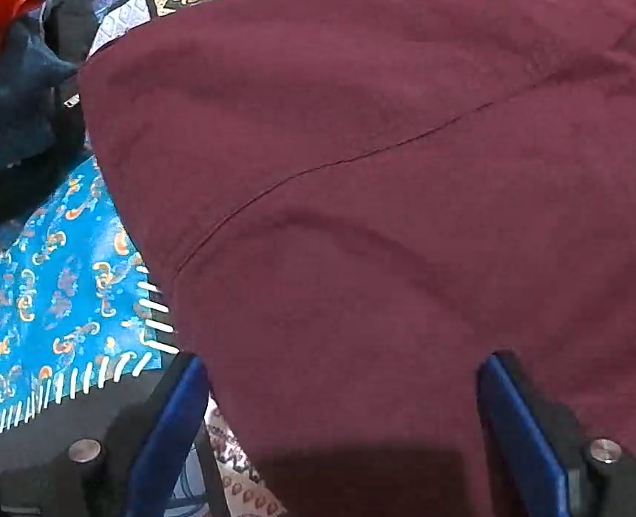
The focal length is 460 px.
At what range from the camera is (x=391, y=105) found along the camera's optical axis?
16.6 centimetres

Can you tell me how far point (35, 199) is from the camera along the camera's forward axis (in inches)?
10.06

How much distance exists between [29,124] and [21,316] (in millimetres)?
111

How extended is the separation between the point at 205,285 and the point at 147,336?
0.069 meters

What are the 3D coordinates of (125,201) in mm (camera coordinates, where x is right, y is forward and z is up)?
(-82, 179, 23)

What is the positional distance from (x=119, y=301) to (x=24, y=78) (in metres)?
0.129

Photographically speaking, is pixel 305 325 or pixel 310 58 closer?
pixel 305 325

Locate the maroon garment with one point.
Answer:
(455, 210)

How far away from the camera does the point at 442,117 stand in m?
0.166

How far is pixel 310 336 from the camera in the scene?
141 millimetres

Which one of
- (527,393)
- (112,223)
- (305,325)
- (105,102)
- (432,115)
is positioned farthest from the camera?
(112,223)

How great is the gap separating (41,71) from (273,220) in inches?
6.50

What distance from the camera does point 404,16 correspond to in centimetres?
18.0

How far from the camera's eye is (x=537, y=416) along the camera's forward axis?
80 millimetres

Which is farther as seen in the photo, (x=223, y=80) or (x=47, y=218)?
(x=47, y=218)

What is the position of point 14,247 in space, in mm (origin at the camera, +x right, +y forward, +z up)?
(-201, 252, 5)

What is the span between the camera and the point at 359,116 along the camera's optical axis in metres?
0.166

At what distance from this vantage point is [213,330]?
148 mm
